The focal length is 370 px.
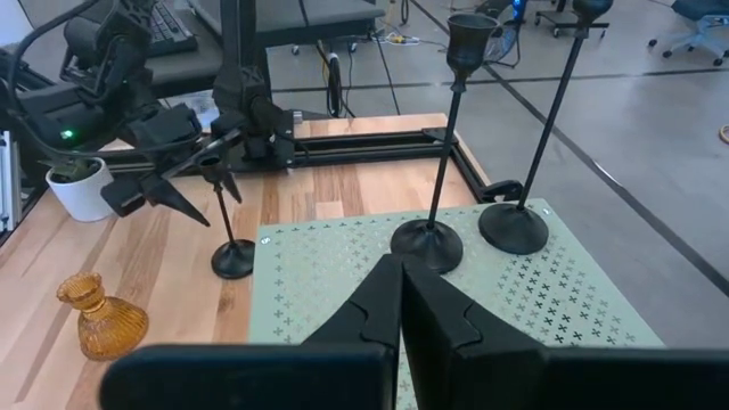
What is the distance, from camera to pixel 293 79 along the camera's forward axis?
3.19m

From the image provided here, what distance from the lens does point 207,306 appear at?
18.13 inches

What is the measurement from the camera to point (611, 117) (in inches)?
108.19

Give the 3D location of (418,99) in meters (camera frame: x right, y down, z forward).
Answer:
(0.423, -0.850, 2.920)

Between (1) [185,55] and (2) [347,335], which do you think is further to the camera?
(1) [185,55]

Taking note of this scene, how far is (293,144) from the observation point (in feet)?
2.32

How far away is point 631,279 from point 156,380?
199.6 cm

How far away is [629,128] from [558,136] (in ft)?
1.87

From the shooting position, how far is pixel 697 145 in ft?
8.09

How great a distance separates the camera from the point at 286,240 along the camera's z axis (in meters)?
0.36

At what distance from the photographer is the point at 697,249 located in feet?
5.73

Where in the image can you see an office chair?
(697,14)

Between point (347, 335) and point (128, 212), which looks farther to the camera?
point (128, 212)

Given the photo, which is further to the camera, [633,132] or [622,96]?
[622,96]

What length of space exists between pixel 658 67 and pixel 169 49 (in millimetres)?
4263

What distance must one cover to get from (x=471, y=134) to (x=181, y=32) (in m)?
1.98

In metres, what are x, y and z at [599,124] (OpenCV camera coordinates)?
(1.699, -0.602, 2.671)

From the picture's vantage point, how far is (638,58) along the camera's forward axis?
144.03 inches
